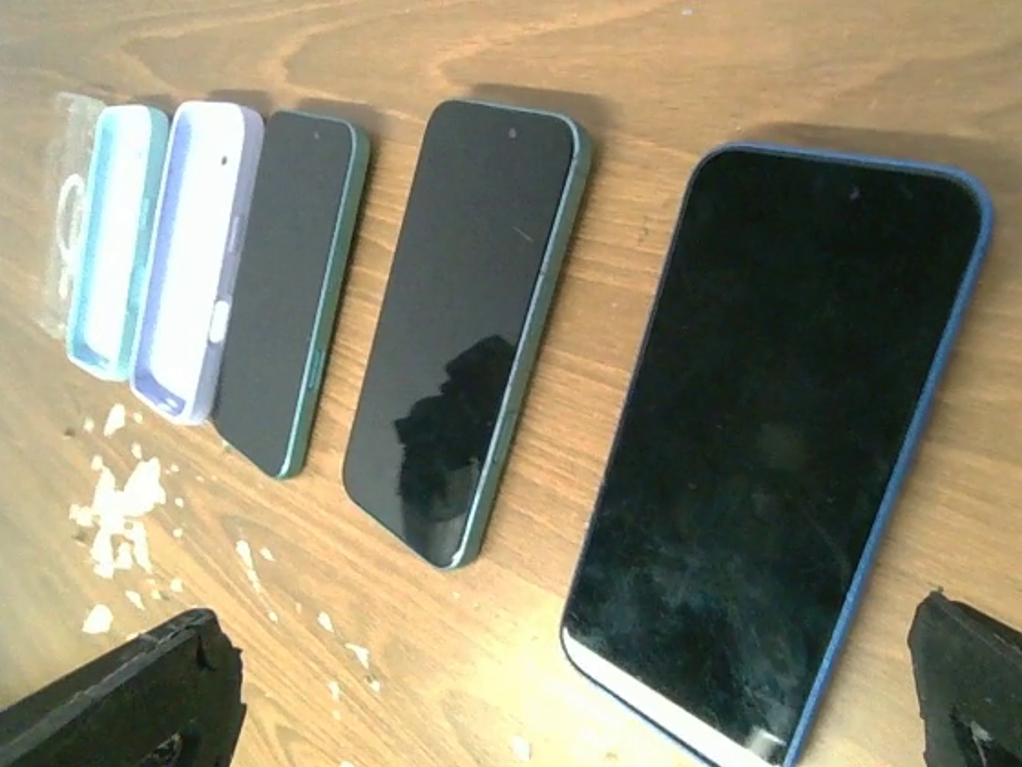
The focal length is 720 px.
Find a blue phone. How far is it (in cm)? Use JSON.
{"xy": [818, 283], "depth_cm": 15.9}
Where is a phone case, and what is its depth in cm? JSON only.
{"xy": [214, 147], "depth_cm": 34.5}
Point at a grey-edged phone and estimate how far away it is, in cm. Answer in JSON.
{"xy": [502, 170], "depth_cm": 21.8}
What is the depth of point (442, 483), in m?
0.23
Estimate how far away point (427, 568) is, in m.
0.25
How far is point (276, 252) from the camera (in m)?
0.30
